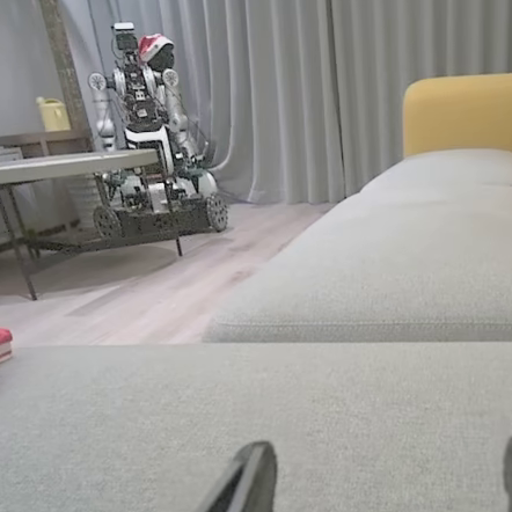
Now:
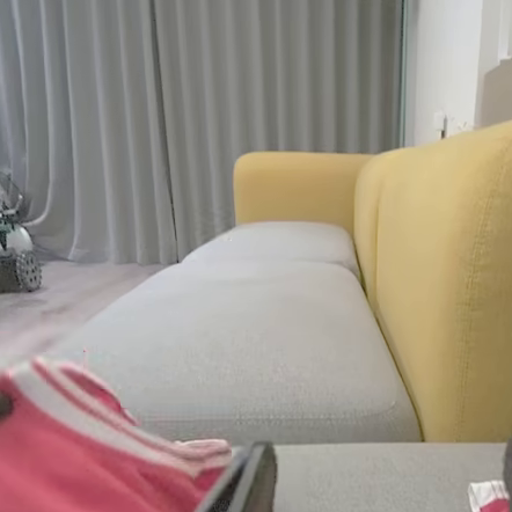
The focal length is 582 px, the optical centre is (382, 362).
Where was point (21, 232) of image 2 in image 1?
[208, 176]
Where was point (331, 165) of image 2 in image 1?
[504, 86]
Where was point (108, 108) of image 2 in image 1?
[281, 49]
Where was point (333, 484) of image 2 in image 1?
out of view
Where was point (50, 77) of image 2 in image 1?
[229, 24]
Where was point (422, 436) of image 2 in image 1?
out of view
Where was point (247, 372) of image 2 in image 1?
[448, 280]
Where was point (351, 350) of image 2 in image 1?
out of view
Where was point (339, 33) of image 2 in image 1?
out of view
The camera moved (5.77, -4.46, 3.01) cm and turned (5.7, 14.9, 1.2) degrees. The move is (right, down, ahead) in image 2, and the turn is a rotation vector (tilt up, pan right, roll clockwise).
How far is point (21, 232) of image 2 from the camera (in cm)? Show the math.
In image 1: (208, 176)
Lens distortion: too large to triangulate
Estimated depth ≈ 294.2 cm
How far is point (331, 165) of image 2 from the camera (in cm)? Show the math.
In image 1: (504, 86)
Lens distortion: small
Without the rotation = (504, 86) rotated by (-5.7, -14.9, -1.2) degrees = (344, 158)
Parallax in x = 344 - 331 = 13 px
Pixels from centre = 344 - 382 = -38 px
Depth = (focal length * move right - pixels from centre * move ahead) / parallax = (582 * 5.77 - (-38) * 3.01) / 13 = (3358.14 - (-114.38)) / 13 = 3472.52 / 13 = 267.1 cm
